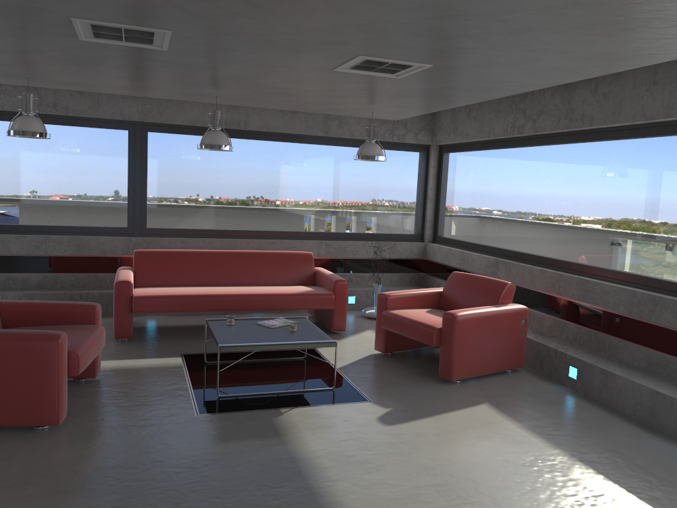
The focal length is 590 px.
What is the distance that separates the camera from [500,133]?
722cm

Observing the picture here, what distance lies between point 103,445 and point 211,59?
2810mm

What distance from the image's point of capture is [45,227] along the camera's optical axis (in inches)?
291

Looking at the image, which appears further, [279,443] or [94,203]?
[94,203]

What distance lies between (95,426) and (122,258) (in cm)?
388

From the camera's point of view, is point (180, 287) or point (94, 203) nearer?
point (180, 287)

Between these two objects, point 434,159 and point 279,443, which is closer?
point 279,443

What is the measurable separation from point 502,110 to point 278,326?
13.0 feet

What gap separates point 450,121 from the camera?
8375 millimetres

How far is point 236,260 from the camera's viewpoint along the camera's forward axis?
7.30 meters

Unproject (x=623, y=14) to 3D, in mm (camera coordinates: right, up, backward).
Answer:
(1377, 1154, -2830)

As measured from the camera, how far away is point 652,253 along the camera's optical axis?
5308mm

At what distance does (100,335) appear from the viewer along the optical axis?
4692mm

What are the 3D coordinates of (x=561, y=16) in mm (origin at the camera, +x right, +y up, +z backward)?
(1104, 1176, -2900)

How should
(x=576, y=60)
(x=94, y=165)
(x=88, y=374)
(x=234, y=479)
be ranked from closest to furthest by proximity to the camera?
1. (x=234, y=479)
2. (x=576, y=60)
3. (x=88, y=374)
4. (x=94, y=165)

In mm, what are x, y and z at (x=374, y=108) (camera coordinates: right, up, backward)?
(404, 1627, -6575)

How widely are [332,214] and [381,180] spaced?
94 cm

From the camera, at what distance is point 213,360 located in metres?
5.77

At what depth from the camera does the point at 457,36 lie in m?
3.38

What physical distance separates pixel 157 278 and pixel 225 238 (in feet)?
4.60

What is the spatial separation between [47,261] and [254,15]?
5448mm

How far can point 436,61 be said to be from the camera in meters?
4.05

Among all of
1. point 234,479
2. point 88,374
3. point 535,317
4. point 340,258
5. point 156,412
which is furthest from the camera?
point 340,258
